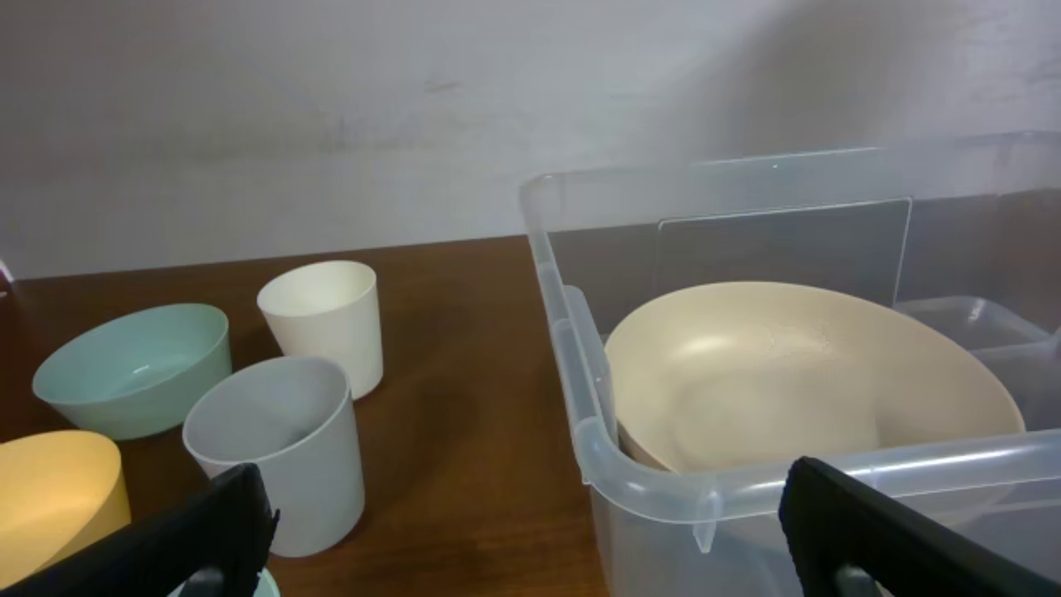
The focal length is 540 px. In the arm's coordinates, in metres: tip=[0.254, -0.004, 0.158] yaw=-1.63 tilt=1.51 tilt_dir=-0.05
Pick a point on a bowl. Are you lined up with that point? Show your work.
Bowl: at (138, 373)
Spot straight below the gripper: below the image
Gap right in the image ≈ -0.321 m
Gap up in the image ≈ 0.265 m
Image right, in the arm's axes = (cos(yaw), sin(yaw)) = (cos(-1.63), sin(-1.63)) = (-0.059, -0.998)
Image up, in the arm's axes = (-sin(yaw), cos(yaw)) = (0.998, -0.059)
Move = gap right · image right + gap up · image up = -0.321 · (-0.059, -0.998) + 0.265 · (0.998, -0.059) = (0.283, 0.305) m
Target = tip + move = (0.254, -0.004) + (0.283, 0.305) = (0.537, 0.301) m
Distance to move = √(0.283² + 0.305²) = 0.416 m
Lined up (within 0.02 m)? 0.416 ≥ 0.02, so no
